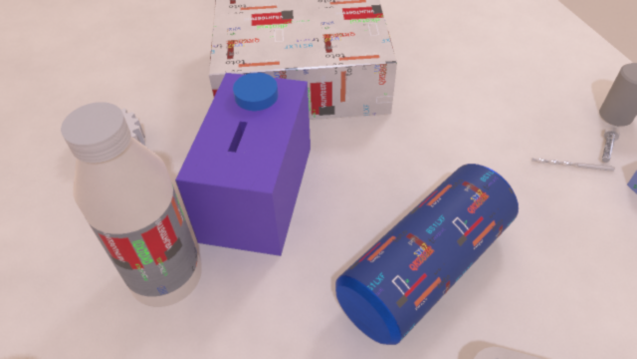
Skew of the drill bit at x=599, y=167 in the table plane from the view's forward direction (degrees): 78
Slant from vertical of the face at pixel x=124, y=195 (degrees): 23
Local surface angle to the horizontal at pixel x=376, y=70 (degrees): 90
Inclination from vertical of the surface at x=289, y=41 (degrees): 90
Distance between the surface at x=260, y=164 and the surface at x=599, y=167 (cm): 27.5
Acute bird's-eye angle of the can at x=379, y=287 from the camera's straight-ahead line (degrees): 47
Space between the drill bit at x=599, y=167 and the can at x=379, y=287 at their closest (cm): 7.3
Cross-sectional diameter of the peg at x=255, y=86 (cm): 3.2
